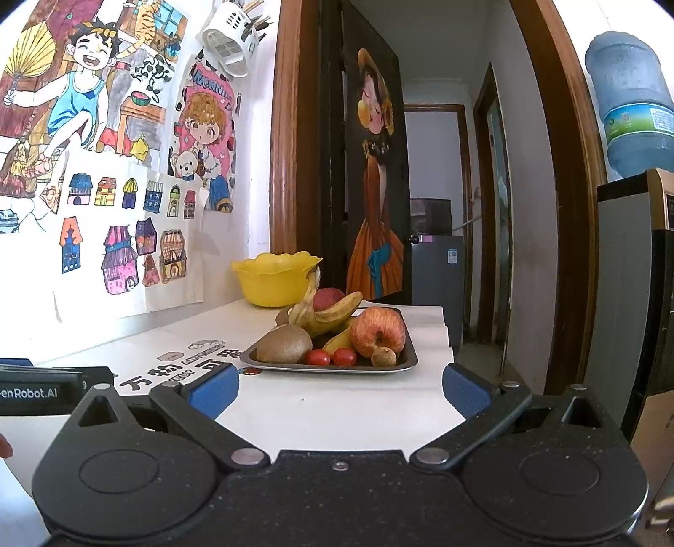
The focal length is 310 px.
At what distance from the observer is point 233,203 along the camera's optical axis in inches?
30.17

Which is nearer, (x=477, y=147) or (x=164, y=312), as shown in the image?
(x=164, y=312)

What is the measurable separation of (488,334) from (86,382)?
2.69m

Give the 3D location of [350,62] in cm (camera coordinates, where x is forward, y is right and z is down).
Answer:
(110.9, 4.8, -99.1)

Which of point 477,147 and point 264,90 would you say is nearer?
point 264,90

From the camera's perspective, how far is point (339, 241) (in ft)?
3.66

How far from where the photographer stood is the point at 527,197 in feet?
4.25

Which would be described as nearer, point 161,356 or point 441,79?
point 161,356

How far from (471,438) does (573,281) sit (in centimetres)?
98.9

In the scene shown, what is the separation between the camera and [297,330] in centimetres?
35.8

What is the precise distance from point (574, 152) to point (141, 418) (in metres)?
1.06

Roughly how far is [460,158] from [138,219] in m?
2.59

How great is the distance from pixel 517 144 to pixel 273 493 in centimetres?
180.0

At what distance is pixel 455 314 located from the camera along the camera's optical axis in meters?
2.10

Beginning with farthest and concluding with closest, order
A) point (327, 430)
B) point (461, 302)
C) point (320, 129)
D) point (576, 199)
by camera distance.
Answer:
1. point (461, 302)
2. point (320, 129)
3. point (576, 199)
4. point (327, 430)

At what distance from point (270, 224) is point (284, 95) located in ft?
1.28

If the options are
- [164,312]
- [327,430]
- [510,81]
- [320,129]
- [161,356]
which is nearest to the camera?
[327,430]

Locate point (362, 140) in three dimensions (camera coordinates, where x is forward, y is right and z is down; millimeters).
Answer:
(1219, 98, -629)

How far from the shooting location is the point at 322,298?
0.50 metres

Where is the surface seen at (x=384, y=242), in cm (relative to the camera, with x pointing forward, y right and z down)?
(143.8, 20.9, -21.6)

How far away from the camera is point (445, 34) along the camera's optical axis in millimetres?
1596

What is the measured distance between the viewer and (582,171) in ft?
2.12

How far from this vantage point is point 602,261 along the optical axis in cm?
59.6
